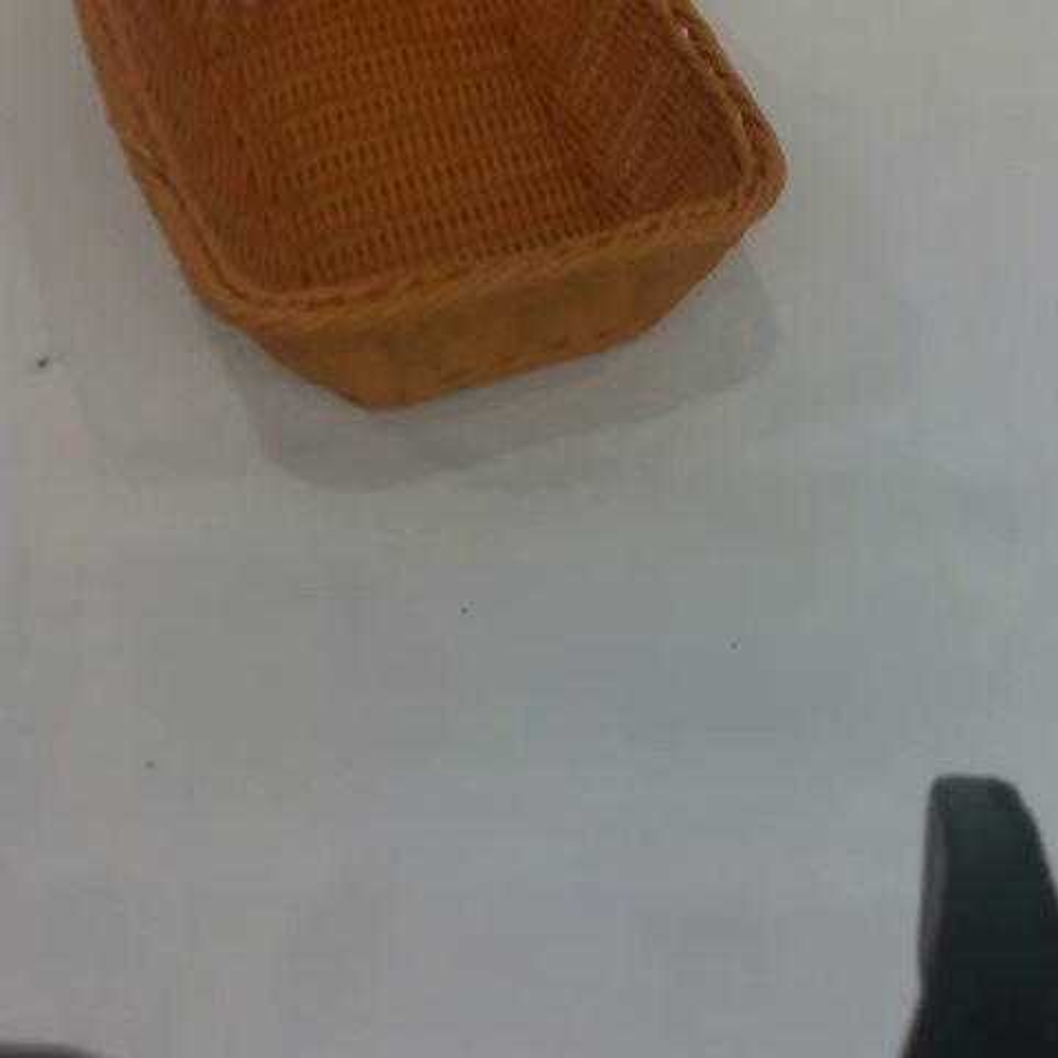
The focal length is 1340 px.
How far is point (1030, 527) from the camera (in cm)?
50.0
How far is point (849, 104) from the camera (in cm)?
60.7
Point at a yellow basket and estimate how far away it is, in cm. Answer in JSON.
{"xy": [419, 188], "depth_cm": 55.5}
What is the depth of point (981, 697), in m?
0.46
